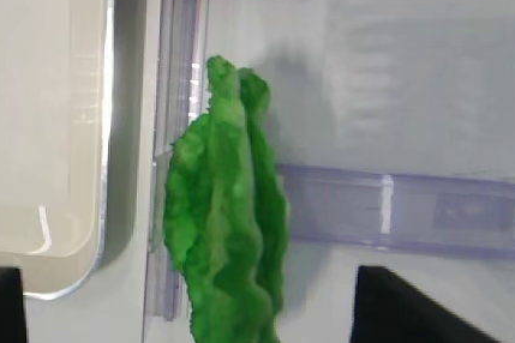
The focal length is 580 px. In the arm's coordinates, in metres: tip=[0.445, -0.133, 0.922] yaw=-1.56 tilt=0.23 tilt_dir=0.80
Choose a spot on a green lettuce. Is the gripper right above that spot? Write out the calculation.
Green lettuce: pixel (229, 240)
Where the gripper would land: (198, 274)
Gap right in the picture ≈ 0.007 m
Gap up in the picture ≈ 0.010 m
Picture right, in the arm's axes = (cos(yaw), sin(yaw)) = (cos(-1.56), sin(-1.56)) = (0.011, -1.000)
Picture up, in the arm's axes = (-sin(yaw), cos(yaw)) = (1.000, 0.011)
Move = gap right · picture right + gap up · picture up = 0.007 · (0.011, -1.000) + 0.010 · (1.000, 0.011) = (0.010, -0.007) m
Target = tip + move = (0.445, -0.133) + (0.010, -0.007) = (0.455, -0.140) m
Distance to move = √(0.010² + (-0.007)²) = 0.012 m
Lined up (within 0.02 m)? 0.012 < 0.02, so yes
